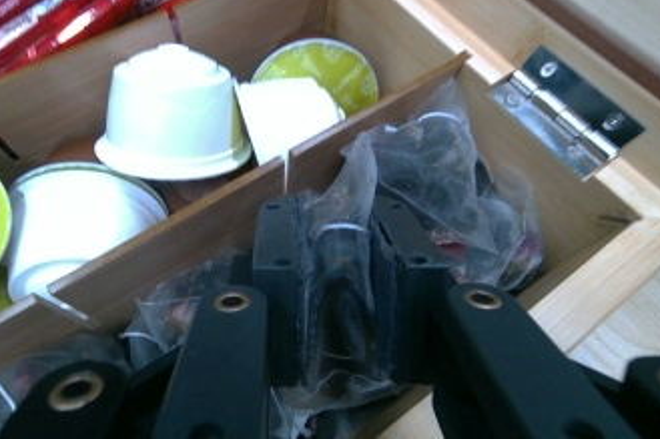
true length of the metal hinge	3.7cm
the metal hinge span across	2.1cm
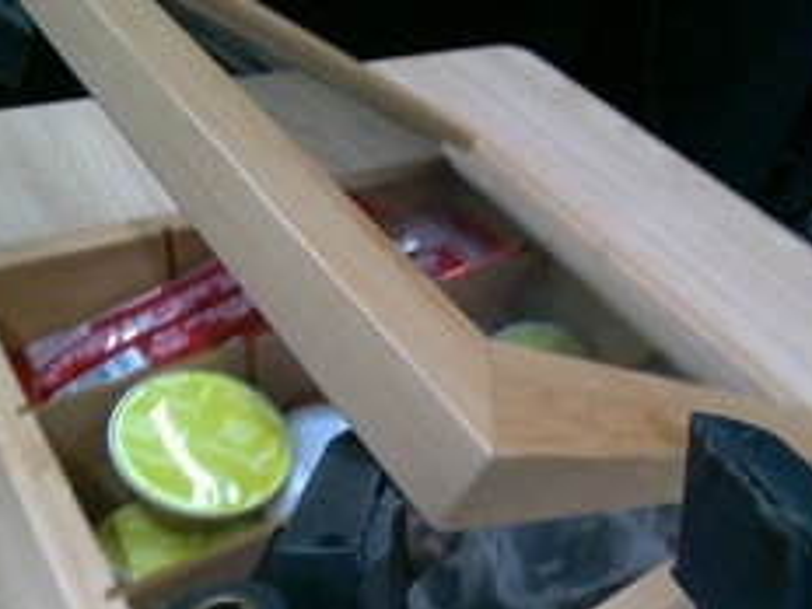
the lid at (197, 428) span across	5.1cm
